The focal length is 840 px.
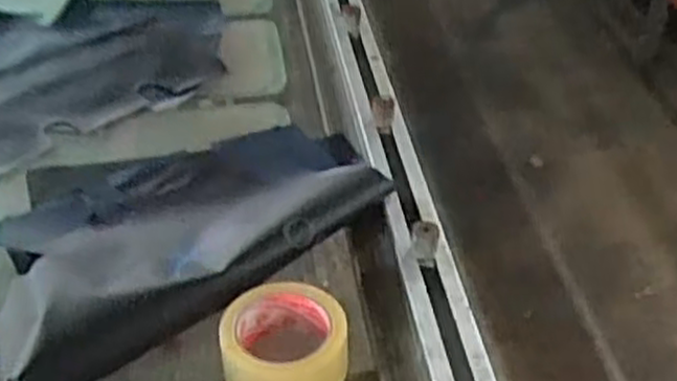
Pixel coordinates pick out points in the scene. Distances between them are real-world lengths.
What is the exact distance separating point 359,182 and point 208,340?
8.39 inches

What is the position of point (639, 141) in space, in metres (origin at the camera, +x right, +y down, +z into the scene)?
(0.732, -0.118, 2.017)

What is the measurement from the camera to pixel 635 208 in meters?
1.927

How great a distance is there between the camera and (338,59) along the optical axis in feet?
3.580

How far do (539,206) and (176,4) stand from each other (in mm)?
1100

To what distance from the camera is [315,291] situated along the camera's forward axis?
714 mm

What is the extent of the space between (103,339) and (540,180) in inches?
57.57

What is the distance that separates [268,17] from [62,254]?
0.523 m

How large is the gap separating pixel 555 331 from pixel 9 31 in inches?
50.60

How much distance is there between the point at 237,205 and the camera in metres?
0.861

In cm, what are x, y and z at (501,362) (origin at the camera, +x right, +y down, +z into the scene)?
(34.5, 36.4, 176.0)

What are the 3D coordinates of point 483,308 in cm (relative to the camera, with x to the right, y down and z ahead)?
(31.8, 25.7, 181.9)

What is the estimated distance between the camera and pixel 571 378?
1813 millimetres

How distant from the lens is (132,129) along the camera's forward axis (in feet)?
3.163

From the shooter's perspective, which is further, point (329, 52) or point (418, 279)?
point (329, 52)

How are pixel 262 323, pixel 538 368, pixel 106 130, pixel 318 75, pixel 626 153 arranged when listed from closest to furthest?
pixel 262 323, pixel 106 130, pixel 318 75, pixel 538 368, pixel 626 153

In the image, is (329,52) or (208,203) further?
(329,52)

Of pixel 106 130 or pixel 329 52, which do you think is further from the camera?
pixel 329 52

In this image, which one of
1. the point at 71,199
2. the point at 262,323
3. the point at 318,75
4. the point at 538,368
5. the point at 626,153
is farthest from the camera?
the point at 626,153

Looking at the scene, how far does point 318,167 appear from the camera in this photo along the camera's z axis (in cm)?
90.5

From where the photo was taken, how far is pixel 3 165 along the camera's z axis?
905 millimetres

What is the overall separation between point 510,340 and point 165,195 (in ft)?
3.658

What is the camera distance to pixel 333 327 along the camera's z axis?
677mm
